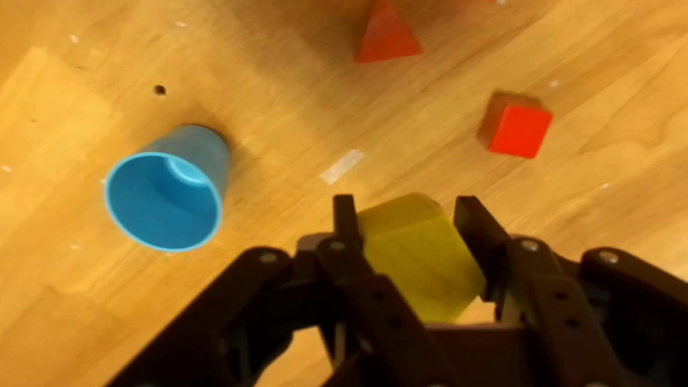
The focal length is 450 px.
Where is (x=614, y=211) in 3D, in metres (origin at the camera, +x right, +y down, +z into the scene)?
(0.228, 0.015, 0.387)

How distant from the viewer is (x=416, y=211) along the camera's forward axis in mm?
150

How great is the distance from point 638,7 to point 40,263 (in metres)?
0.533

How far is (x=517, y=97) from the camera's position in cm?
33.8

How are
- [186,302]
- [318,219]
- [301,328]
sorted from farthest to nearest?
[186,302]
[318,219]
[301,328]

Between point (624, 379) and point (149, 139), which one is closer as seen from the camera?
point (624, 379)

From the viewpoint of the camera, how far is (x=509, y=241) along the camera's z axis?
130 mm

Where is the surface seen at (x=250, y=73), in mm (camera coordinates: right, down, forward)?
(-70, -90, 333)

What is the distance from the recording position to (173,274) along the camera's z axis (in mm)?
419

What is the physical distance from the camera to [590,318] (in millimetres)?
91

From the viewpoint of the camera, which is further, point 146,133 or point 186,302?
point 186,302

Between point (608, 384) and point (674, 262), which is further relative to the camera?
point (674, 262)

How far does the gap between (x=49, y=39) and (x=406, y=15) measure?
260mm

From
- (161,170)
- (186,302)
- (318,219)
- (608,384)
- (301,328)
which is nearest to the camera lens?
(608,384)

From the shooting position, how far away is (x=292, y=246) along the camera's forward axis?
404 mm

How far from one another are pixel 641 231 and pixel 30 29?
0.513 meters

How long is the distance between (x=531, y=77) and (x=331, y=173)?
16.8cm

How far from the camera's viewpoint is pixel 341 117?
0.349 metres

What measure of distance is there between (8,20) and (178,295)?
264 millimetres

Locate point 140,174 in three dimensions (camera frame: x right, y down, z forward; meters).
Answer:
(-0.149, -0.014, 0.324)

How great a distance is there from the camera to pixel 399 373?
7.2 cm

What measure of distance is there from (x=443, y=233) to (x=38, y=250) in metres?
0.412

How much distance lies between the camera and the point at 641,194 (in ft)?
1.246
